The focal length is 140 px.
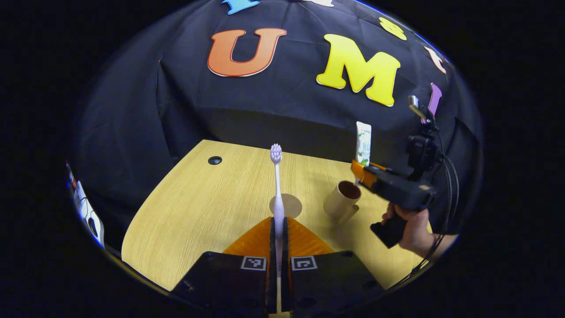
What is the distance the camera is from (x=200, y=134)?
594 mm

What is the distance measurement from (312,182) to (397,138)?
50.4 cm

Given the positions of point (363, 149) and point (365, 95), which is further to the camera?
point (365, 95)

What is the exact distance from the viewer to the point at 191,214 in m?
0.286

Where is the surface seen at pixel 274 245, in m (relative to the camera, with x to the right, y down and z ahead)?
(-0.006, 0.071, 0.090)

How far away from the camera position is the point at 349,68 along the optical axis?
363mm

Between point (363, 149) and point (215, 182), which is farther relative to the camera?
point (215, 182)

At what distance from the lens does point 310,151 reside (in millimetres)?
621

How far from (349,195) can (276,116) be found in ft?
1.338

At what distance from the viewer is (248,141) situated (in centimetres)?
60.9

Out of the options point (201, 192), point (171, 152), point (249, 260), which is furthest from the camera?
point (171, 152)

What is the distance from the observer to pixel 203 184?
384mm

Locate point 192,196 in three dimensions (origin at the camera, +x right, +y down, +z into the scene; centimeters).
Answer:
(-25.4, 10.6, 33.5)

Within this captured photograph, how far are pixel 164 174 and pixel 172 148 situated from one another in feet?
0.561

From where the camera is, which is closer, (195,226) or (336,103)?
(195,226)

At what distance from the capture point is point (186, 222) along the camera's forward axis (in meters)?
0.262

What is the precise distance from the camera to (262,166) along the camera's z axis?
522mm

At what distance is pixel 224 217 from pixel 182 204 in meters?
0.131

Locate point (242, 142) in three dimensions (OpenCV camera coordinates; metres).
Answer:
(-0.177, -0.105, 0.614)

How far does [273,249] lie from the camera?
84 mm

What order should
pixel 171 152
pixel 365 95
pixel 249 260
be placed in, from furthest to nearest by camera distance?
pixel 171 152, pixel 365 95, pixel 249 260

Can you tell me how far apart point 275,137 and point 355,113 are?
353mm

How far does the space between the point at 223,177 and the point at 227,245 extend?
0.813 feet
